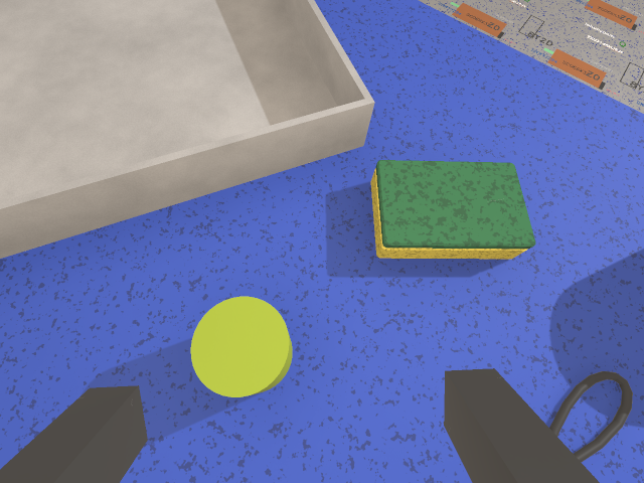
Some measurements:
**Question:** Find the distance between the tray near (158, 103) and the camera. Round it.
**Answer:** 25 centimeters.

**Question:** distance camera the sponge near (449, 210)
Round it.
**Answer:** 20 centimeters.

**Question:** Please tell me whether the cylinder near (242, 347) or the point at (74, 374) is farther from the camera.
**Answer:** The point at (74, 374).

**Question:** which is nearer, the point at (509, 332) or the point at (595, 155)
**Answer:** The point at (509, 332).

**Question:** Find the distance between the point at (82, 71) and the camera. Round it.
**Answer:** 25 centimeters.

